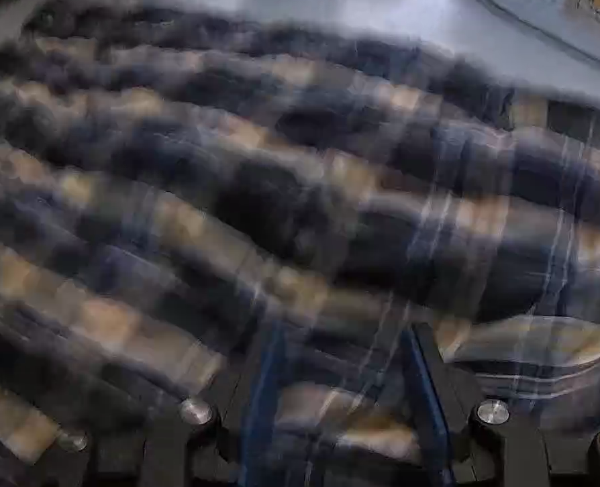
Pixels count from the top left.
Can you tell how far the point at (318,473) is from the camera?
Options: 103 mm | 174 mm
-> 103 mm
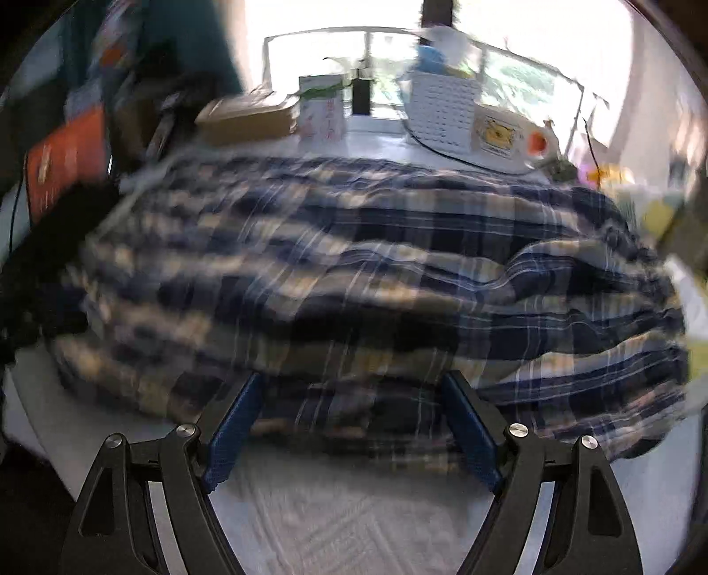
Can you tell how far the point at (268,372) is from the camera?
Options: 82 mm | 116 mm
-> 116 mm
